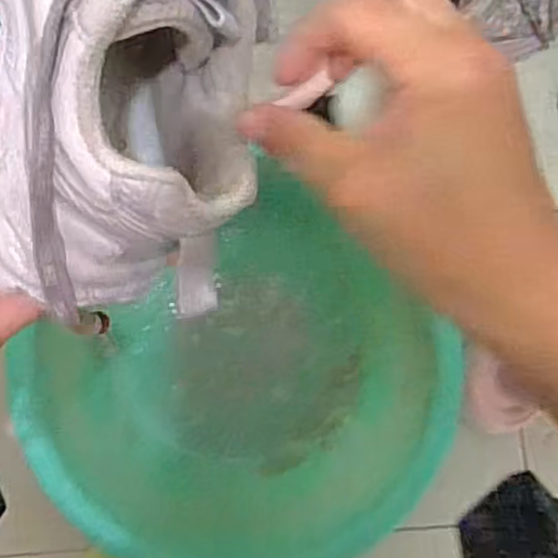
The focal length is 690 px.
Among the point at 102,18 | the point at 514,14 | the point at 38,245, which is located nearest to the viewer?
the point at 102,18

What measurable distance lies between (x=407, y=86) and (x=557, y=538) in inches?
5.44

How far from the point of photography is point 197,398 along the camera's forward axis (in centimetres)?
70.7

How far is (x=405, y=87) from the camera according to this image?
0.632 ft

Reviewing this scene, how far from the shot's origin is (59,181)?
0.716 ft

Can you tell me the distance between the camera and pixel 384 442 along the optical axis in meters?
0.69

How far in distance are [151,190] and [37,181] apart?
0.130ft

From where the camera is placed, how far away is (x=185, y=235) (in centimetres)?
22.2

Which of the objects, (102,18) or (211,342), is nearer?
(102,18)

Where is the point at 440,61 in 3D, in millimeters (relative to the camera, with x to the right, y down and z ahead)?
(44, -60, 188)

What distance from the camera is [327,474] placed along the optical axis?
685 mm

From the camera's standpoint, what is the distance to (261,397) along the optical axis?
2.339 feet

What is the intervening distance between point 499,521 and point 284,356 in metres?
0.50

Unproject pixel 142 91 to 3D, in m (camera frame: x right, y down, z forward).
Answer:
(-0.057, -0.077, 0.276)

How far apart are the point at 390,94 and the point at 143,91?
12.1 centimetres

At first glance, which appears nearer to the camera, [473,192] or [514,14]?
[473,192]

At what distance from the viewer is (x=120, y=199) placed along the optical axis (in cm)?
20.9

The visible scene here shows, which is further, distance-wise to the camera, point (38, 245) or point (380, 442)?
point (380, 442)

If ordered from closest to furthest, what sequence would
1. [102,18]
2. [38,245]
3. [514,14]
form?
[102,18], [38,245], [514,14]

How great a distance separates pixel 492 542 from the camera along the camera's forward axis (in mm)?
231

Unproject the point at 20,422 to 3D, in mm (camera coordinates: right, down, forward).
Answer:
(-209, 114, 565)

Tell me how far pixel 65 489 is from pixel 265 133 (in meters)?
0.44

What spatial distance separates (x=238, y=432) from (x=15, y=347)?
0.24 meters
